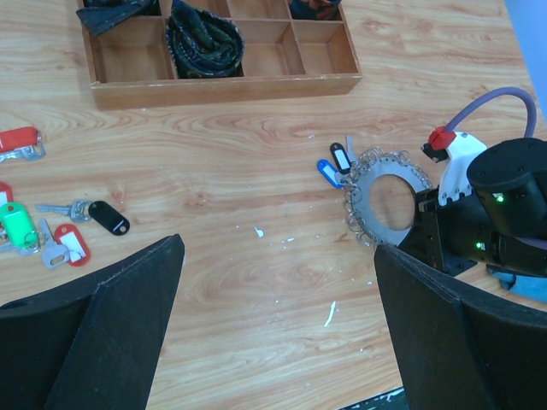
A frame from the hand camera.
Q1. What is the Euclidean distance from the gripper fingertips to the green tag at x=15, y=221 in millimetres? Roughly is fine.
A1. 324

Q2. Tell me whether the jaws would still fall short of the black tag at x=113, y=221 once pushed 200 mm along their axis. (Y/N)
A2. N.

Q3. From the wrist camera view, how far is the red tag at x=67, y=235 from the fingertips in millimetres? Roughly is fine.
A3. 300

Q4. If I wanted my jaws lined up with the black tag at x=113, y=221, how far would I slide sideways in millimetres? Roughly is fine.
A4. left: 184

